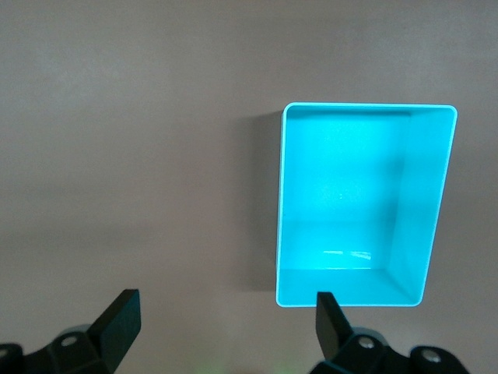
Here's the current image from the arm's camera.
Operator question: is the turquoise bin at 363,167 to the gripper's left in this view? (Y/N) N
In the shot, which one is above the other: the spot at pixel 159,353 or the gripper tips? In the shot, the gripper tips are above the spot at pixel 159,353.
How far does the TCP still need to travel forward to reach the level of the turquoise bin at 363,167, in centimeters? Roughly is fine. Roughly 37 centimeters ahead of the tips.
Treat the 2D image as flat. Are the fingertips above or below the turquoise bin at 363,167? In the 2D image, the fingertips are below the turquoise bin at 363,167.
